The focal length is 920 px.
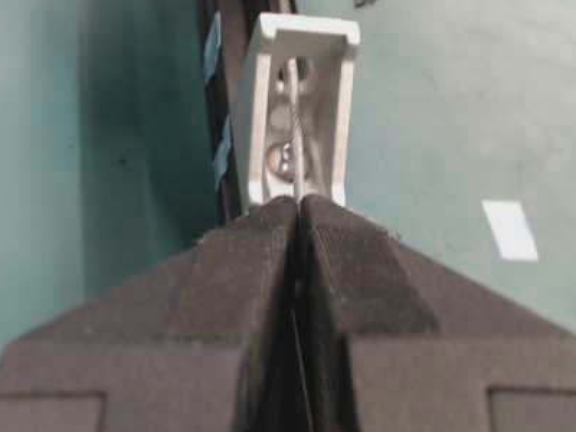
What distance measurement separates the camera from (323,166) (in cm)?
17.8

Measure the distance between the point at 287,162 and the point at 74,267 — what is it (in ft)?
0.170

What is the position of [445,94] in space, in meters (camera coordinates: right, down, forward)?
(0.045, -0.034, 0.259)

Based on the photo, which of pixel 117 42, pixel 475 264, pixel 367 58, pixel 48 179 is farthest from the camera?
pixel 367 58

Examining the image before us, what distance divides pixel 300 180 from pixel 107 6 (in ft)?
0.343

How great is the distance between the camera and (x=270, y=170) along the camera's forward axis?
0.176 meters

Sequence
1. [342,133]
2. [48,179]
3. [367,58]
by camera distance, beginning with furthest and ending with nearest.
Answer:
[367,58], [48,179], [342,133]

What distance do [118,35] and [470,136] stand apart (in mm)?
99

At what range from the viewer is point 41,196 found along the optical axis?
207 mm

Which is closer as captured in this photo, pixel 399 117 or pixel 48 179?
pixel 48 179

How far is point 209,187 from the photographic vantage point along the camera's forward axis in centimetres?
21.9

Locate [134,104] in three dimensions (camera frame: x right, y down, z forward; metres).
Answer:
(-0.039, -0.028, 0.229)

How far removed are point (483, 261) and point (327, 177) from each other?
5.2cm

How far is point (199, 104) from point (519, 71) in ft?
0.329

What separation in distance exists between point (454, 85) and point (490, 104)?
0.011m

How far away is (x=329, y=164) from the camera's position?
0.176 m

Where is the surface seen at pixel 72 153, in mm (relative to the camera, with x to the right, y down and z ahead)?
(-51, -15, 216)

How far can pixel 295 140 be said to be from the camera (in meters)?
0.176

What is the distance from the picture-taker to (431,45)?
27.0 centimetres

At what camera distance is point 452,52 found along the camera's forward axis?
27.0 centimetres

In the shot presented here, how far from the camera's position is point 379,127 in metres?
0.246

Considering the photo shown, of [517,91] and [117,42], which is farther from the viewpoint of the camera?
[517,91]

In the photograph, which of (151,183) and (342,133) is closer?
(342,133)
